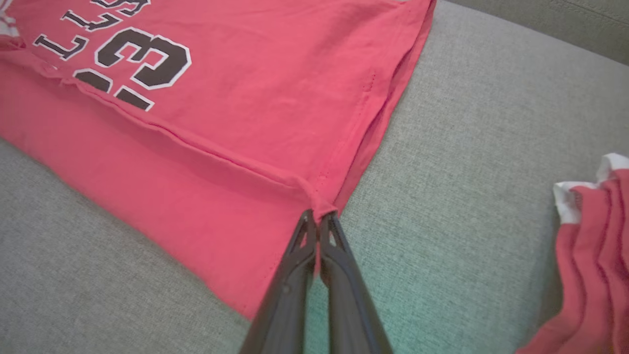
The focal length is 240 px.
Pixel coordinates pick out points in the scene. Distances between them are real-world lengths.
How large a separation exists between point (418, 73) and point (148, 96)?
189mm

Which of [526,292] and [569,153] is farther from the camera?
[569,153]

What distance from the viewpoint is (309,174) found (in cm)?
14.0

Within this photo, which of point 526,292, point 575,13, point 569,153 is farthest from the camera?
point 575,13

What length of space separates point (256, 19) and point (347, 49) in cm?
7.6

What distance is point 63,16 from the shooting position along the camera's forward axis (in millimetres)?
198

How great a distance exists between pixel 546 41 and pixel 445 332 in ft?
0.845

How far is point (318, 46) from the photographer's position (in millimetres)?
172

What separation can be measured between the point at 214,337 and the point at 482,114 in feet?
0.683

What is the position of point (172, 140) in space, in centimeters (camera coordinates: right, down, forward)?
(-8.9, -3.5, 15.0)

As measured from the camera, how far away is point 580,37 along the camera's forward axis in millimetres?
268

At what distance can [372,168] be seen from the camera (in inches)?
5.67

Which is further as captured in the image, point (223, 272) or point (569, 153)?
point (569, 153)

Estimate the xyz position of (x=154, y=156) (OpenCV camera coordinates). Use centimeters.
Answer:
(-10.1, -2.6, 15.1)

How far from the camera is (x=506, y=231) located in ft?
0.434

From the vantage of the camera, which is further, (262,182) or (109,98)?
(109,98)

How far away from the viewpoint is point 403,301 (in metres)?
0.123

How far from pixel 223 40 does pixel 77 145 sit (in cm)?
12.4

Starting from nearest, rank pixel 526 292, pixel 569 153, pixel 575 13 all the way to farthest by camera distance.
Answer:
pixel 526 292 → pixel 569 153 → pixel 575 13

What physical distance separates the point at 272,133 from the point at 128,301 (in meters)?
0.125

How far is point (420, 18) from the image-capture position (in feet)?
0.593

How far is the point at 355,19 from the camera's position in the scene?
0.599ft

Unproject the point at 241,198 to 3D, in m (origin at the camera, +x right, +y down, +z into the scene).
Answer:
(-0.042, 0.001, 0.139)
